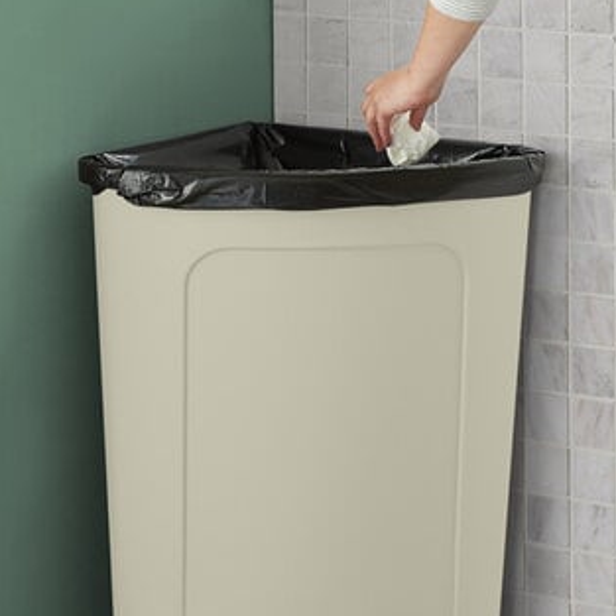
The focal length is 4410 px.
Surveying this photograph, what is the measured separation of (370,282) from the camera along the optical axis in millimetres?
4689

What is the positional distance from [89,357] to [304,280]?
0.42 m

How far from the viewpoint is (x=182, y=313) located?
4690 mm

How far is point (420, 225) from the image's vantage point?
15.4ft

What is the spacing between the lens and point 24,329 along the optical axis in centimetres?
483

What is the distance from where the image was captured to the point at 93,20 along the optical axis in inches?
193

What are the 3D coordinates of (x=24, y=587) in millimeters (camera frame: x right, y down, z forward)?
(-316, 311, 4912)

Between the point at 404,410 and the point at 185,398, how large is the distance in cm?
24

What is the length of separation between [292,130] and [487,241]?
492 mm

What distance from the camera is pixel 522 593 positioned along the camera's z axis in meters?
5.11

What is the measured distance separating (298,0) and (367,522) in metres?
0.79

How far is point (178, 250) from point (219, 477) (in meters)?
0.26

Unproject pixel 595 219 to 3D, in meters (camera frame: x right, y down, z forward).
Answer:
(0.32, -0.10, 4.89)

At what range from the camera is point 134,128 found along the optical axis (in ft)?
16.5

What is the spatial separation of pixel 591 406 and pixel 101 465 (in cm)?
57

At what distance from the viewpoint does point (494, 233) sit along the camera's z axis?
15.7 ft

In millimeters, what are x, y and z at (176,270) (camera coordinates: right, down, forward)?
(-140, -40, 4677)

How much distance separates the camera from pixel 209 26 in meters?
5.17
